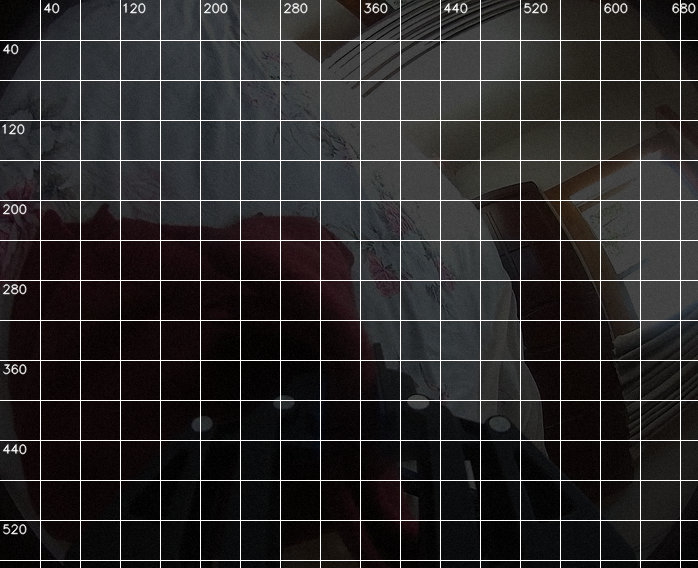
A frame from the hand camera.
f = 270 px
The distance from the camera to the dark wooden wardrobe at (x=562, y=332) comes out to 90.1 cm.
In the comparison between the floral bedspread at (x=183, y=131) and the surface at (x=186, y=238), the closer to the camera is the surface at (x=186, y=238).
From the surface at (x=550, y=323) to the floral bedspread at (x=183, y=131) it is 137.5 cm.
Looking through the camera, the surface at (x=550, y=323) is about 95.0 cm away.
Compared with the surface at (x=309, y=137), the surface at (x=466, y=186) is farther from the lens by 119.8 cm.
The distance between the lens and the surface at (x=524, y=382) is 71.3 cm.
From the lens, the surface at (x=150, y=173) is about 22.5 cm away.
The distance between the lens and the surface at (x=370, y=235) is 53.5 cm.
